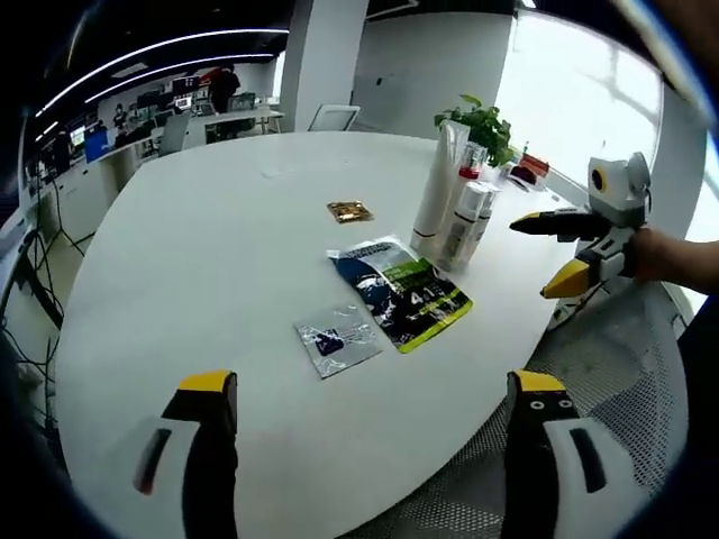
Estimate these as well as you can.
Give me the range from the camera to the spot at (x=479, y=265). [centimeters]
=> I'd estimate 34.3cm.
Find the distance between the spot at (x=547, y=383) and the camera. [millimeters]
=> Somewhere near 75mm.
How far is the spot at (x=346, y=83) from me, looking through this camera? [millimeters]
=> 2319mm from the camera.
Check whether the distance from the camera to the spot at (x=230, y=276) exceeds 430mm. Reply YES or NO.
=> NO
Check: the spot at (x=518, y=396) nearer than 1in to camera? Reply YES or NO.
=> NO
